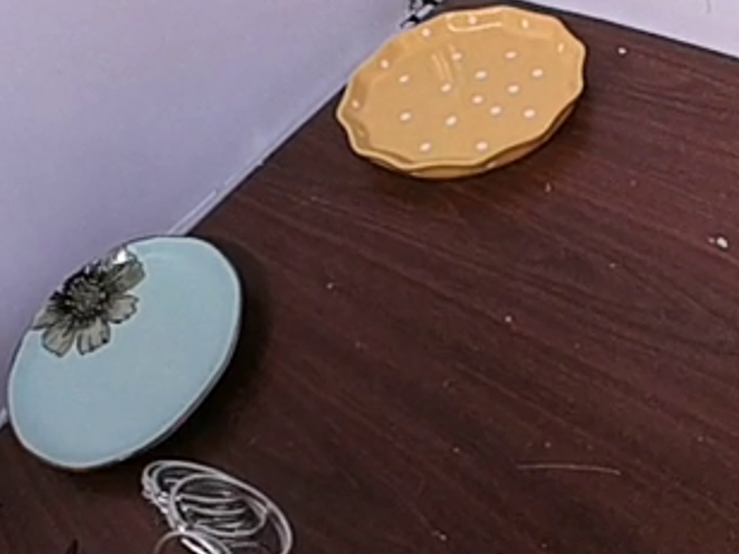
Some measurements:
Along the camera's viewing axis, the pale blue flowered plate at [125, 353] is 569 mm out.
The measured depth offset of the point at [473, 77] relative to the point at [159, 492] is 145 mm.
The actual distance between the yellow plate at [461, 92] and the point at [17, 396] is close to 409 mm.
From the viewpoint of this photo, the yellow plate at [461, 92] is 624 mm away.
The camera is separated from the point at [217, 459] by 494 mm.
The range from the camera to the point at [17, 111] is 573 mm.
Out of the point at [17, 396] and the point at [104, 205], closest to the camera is the point at [17, 396].
